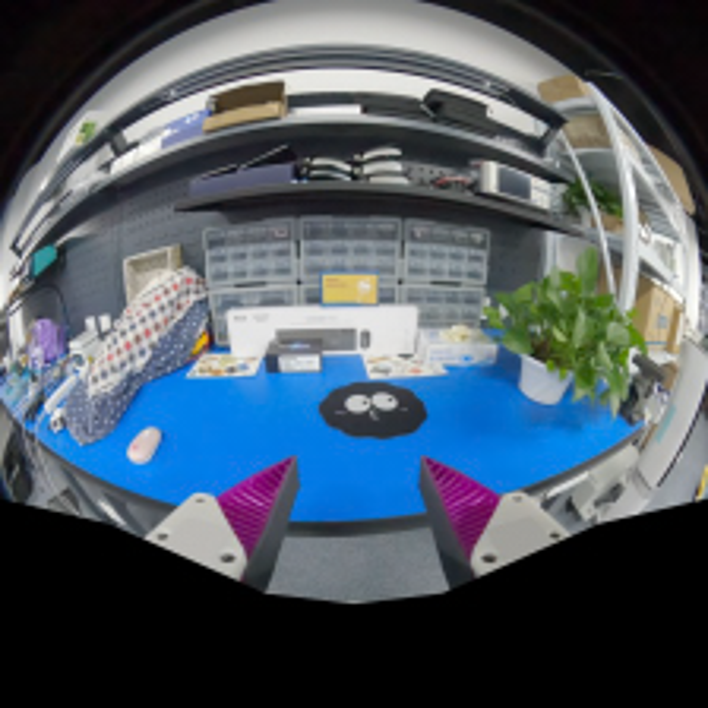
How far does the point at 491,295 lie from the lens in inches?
38.29

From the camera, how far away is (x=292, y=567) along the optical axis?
2.828ft

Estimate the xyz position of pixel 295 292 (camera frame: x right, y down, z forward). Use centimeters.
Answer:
(-17.0, -17.5, 77.2)

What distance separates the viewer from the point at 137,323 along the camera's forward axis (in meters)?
0.580

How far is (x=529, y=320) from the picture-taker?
21.64 inches

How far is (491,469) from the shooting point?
393 millimetres

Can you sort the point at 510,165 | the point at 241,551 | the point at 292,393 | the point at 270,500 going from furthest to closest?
1. the point at 510,165
2. the point at 292,393
3. the point at 270,500
4. the point at 241,551

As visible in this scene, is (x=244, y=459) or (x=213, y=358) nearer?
(x=244, y=459)

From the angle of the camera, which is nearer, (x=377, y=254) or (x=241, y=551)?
(x=241, y=551)

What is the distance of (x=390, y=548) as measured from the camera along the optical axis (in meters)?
0.966

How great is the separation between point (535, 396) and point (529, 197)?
503 mm

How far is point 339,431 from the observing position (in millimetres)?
496

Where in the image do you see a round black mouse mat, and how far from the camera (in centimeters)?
(374, 409), 55.6 centimeters

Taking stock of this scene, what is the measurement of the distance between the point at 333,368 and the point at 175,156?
0.891 meters

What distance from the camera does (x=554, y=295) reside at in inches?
18.05

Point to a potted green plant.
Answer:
(570, 327)

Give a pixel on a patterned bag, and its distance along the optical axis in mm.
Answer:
[134,342], 569 mm

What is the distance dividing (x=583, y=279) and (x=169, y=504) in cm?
88.2

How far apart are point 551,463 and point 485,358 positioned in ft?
1.317

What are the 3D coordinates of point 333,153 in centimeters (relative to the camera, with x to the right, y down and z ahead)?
(-7.0, -66.2, 73.8)
